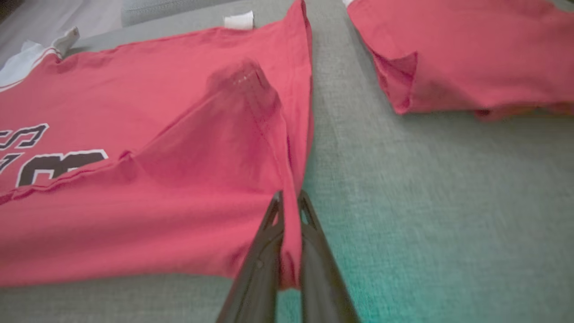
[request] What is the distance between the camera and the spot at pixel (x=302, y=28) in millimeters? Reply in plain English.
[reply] Roughly 182 millimeters.
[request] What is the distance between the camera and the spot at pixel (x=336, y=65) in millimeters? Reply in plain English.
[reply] Roughly 177 millimeters.
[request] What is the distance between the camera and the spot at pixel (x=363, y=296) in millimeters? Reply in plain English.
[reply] Roughly 107 millimeters.
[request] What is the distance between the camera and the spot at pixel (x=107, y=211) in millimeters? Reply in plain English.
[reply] Roughly 124 millimeters.
